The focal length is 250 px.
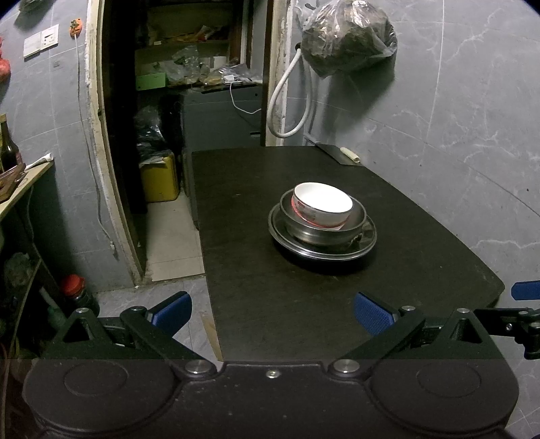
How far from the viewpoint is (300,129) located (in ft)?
3.238

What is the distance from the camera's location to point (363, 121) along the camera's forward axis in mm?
650

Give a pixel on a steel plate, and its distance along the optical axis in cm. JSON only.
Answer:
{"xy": [366, 241], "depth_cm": 33.3}

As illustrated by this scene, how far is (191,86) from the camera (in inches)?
68.18

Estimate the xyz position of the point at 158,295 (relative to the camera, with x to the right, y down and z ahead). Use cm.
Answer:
(-58.7, 35.0, 114.4)

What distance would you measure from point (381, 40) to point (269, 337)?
636 mm

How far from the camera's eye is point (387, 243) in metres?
0.377

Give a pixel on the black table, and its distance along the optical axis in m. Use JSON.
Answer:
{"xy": [270, 287], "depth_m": 0.291}

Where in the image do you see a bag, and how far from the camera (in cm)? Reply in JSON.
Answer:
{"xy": [344, 34], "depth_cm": 44.5}

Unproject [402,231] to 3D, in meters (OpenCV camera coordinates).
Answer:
(0.231, 0.008, 0.413)

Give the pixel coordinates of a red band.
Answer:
[308,221]

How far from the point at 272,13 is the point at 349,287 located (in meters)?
1.014

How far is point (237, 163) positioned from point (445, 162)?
491 millimetres

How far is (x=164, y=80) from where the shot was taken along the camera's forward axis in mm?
1593

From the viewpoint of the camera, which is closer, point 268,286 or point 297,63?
point 268,286

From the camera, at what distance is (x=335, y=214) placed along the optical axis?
1.014ft

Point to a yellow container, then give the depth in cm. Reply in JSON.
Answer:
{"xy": [160, 182], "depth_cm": 173.2}

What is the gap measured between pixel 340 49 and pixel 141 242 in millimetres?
1480

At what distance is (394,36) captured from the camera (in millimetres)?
428

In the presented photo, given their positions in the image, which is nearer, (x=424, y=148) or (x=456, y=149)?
(x=456, y=149)

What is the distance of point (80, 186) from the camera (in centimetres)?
78.9

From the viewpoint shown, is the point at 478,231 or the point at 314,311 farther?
the point at 478,231

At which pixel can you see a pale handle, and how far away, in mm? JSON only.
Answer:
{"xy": [350, 155], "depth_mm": 704}
